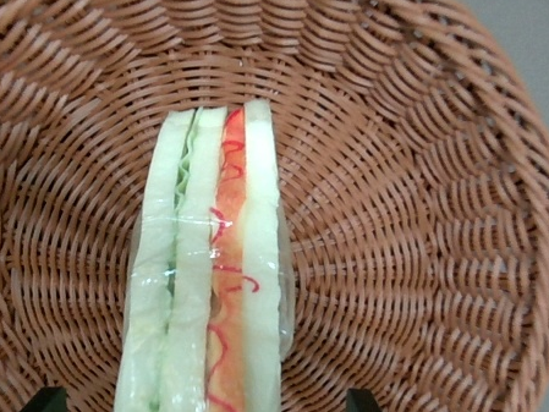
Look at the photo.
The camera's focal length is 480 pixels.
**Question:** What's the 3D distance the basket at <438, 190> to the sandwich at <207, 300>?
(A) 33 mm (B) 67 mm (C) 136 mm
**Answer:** (C)

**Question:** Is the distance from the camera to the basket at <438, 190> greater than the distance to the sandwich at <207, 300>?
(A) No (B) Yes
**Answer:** (B)

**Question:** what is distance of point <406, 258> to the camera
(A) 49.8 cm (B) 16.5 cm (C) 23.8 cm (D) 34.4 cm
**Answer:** (C)

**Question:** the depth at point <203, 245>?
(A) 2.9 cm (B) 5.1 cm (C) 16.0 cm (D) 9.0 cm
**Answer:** (C)

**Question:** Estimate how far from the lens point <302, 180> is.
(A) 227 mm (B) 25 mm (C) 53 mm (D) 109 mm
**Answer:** (A)

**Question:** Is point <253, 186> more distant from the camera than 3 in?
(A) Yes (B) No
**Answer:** (A)

